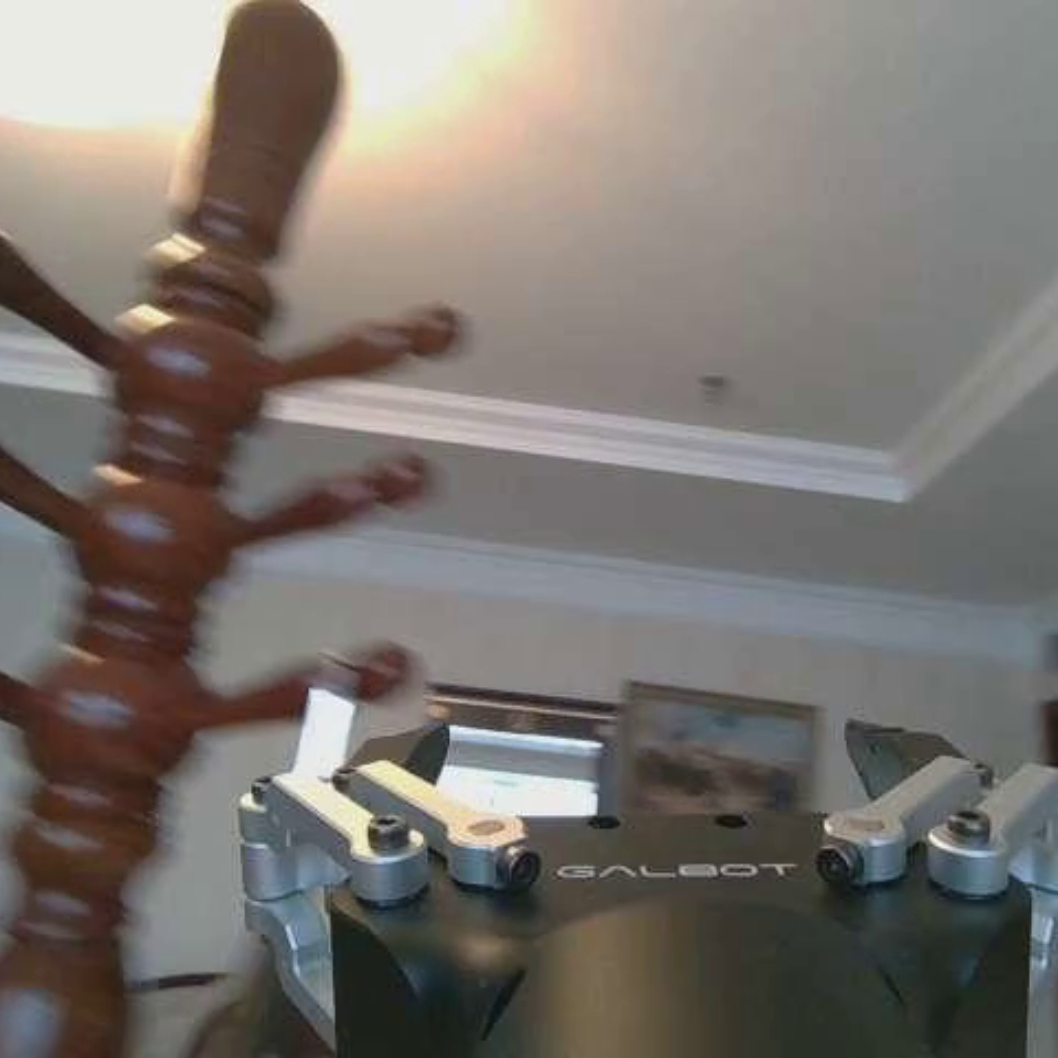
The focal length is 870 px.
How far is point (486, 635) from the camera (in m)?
3.554
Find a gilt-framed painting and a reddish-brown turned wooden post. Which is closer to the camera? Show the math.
Gilt-framed painting: pixel (713, 754), depth ≈ 347.2 cm
Reddish-brown turned wooden post: pixel (139, 552), depth ≈ 41.1 cm
Comparison: 41.1 < 347.2
Closer: reddish-brown turned wooden post
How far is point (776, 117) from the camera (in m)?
1.618
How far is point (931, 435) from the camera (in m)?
2.608
